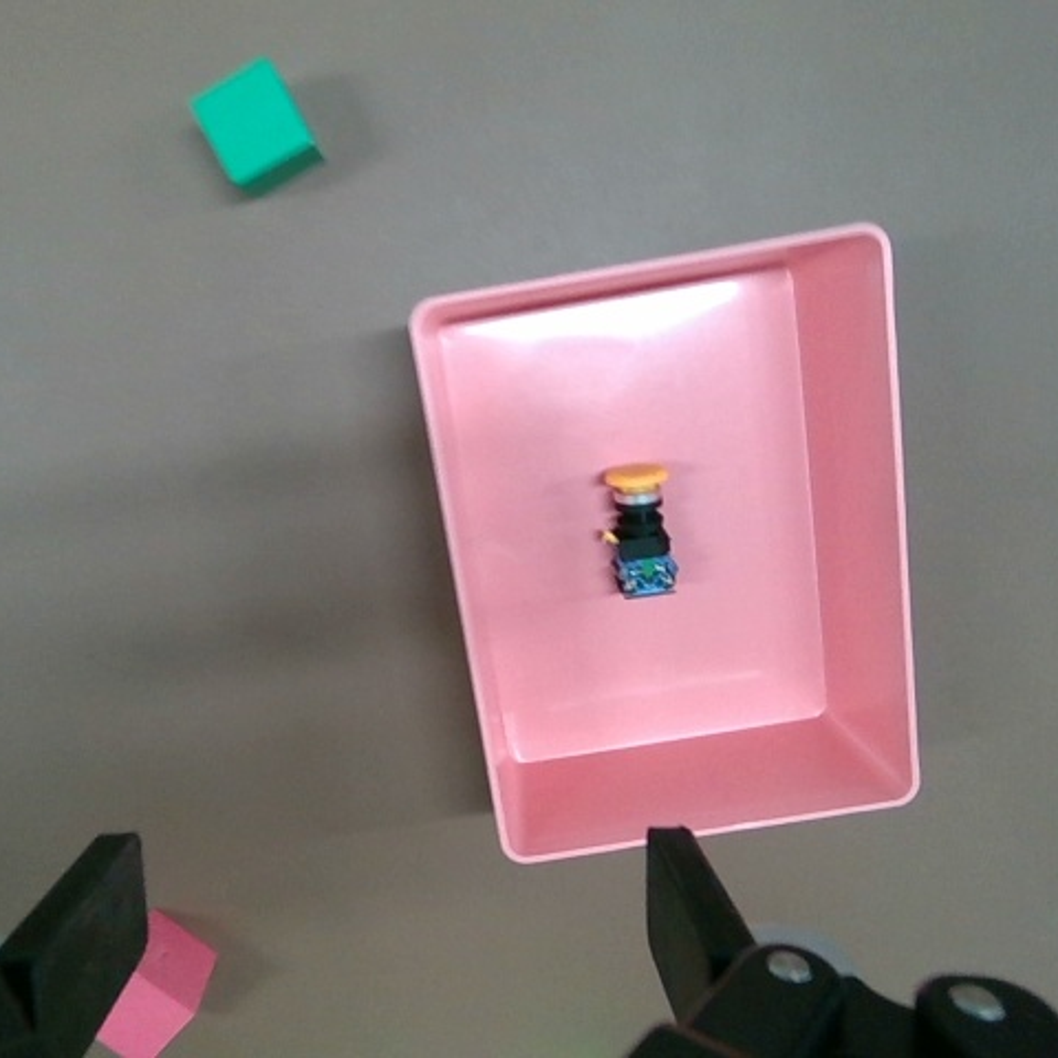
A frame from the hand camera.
(1) Please check if the green cube at <258, 133>'s width goes beyond 0.1 m. Reply YES or NO.
Solution: NO
(2) Compare the depth of the green cube at <258, 133> and the pink tray at <739, 699>; which is closer to the camera?
Solution: The green cube
